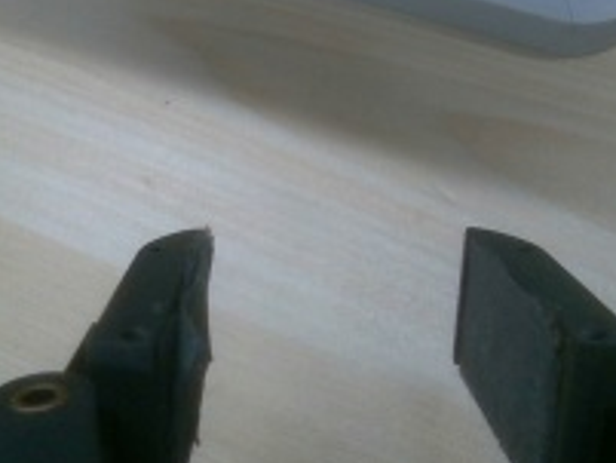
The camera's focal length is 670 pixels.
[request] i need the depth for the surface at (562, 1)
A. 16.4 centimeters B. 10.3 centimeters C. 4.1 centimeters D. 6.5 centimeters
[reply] A.
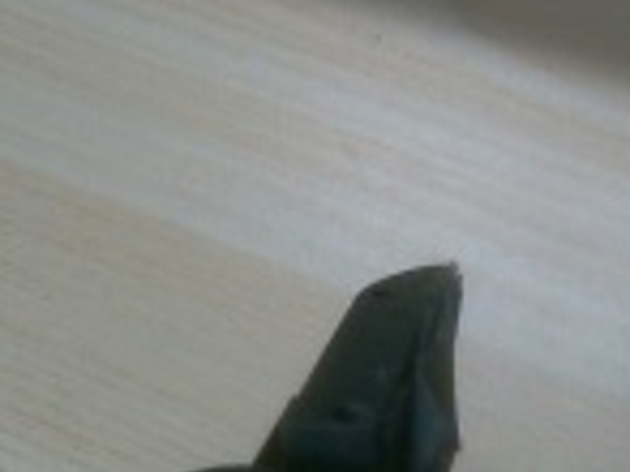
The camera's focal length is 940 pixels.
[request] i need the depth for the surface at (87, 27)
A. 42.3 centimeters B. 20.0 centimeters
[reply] B.
